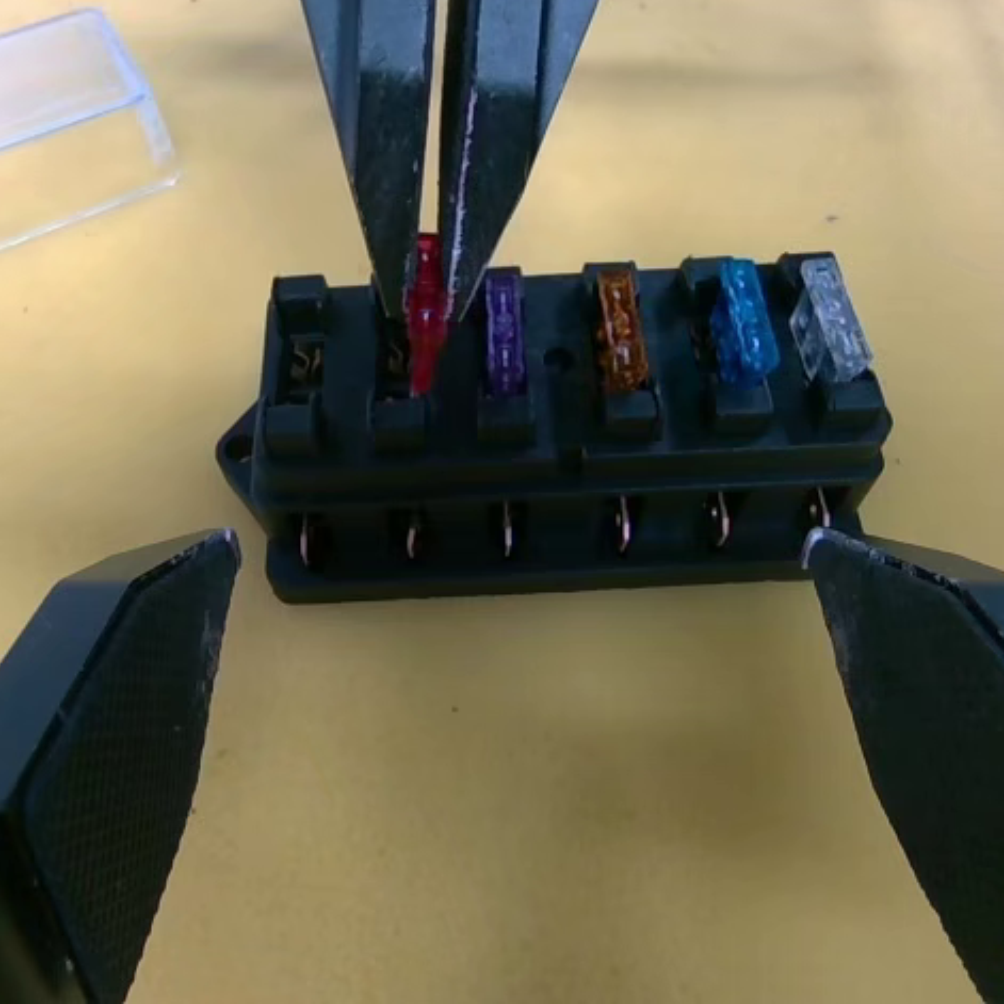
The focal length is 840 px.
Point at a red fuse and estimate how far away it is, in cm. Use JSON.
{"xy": [425, 314], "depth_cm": 11.5}
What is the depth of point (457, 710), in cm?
12.6
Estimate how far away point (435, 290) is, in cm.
11.4
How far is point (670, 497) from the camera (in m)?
0.125
